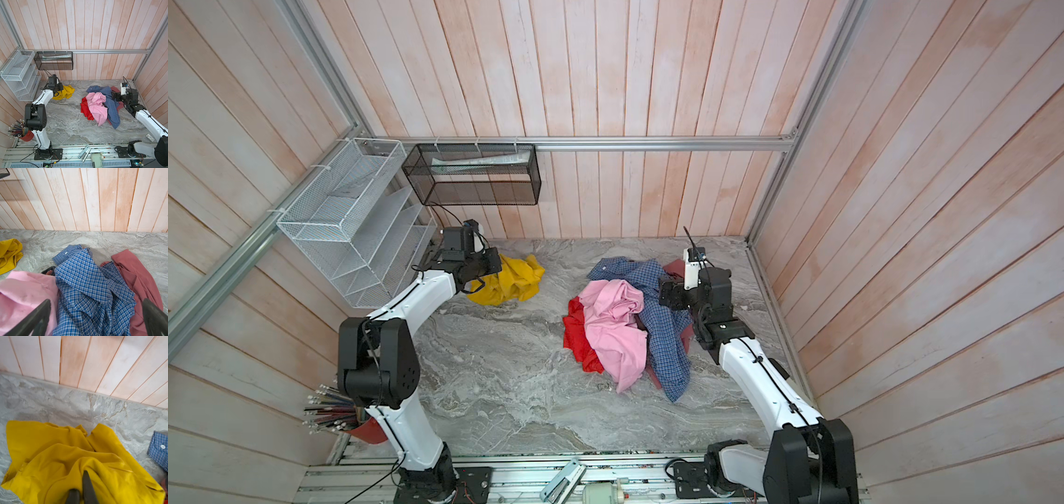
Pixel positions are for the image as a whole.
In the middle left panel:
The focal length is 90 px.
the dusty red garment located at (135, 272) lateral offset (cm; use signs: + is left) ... -12.5
